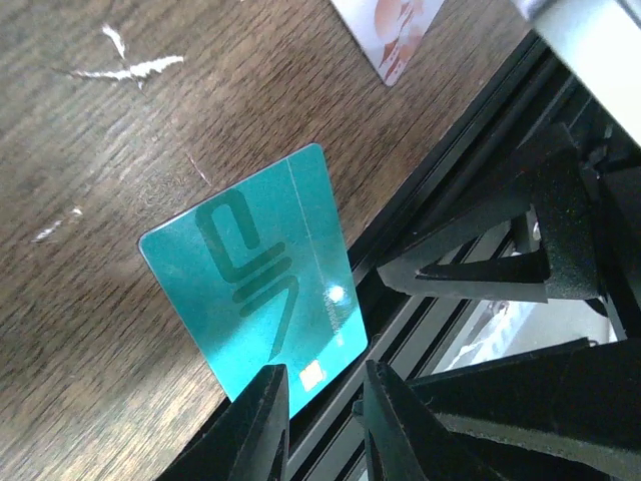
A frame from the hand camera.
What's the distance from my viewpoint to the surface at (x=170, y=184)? 85 mm.
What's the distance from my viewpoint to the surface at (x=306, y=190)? 111 mm.
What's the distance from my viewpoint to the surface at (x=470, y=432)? 87 mm.
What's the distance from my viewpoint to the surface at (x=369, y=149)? 123 mm.
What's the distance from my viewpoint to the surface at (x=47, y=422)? 83 mm.
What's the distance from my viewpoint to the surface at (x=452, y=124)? 148 mm.
